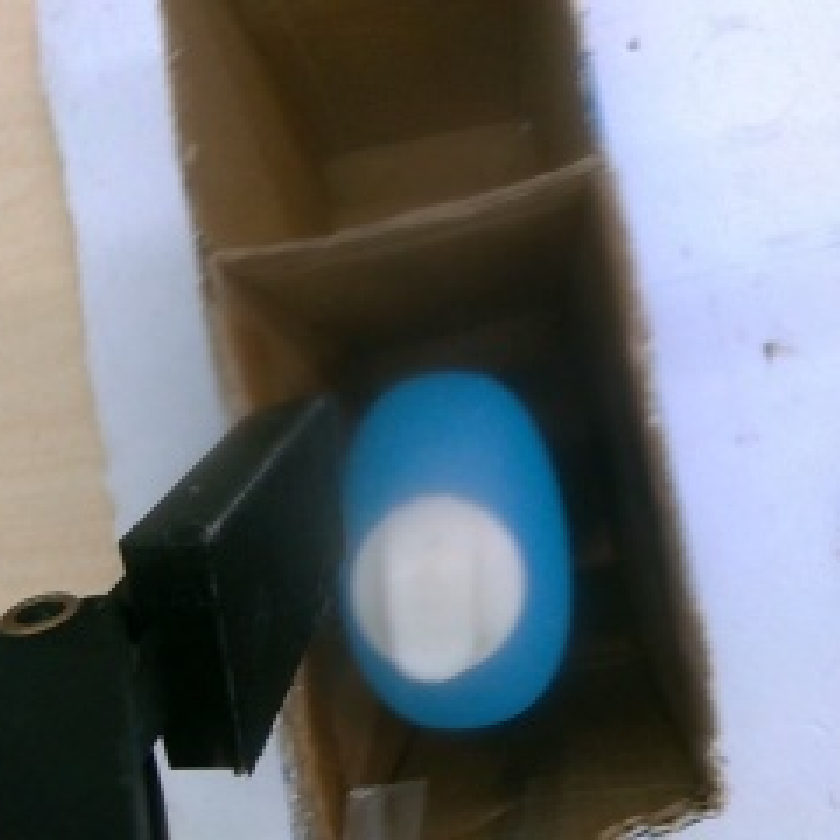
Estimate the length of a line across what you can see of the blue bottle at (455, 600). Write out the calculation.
Physical span ≈ 7.9 cm
Edge pixels: (455, 372), (455, 726)
Span in pixels = 726 − 372 = 354 px
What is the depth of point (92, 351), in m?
0.351
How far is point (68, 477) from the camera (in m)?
0.357
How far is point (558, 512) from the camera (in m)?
0.173
